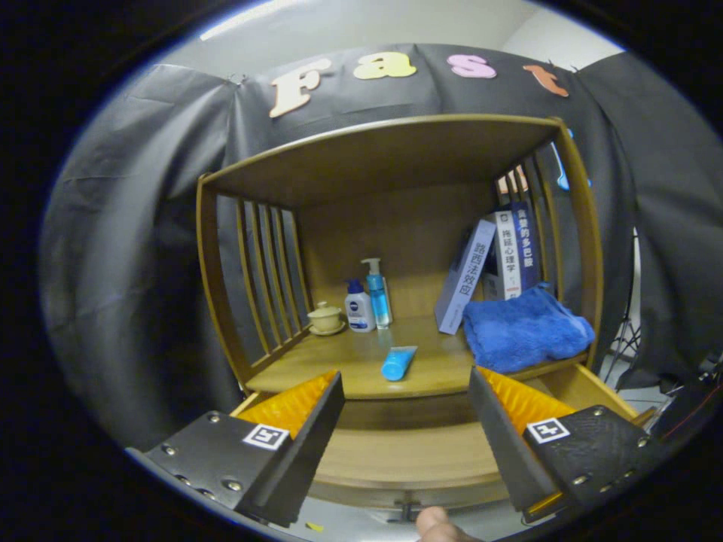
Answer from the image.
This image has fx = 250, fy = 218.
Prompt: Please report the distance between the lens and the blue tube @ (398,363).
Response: 12.2 inches

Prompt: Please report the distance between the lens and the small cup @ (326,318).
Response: 21.8 inches

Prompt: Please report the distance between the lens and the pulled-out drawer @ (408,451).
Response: 10.2 inches

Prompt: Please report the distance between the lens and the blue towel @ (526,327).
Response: 10.4 inches

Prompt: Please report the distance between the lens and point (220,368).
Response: 25.4 inches

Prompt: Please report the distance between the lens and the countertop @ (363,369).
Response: 14.3 inches

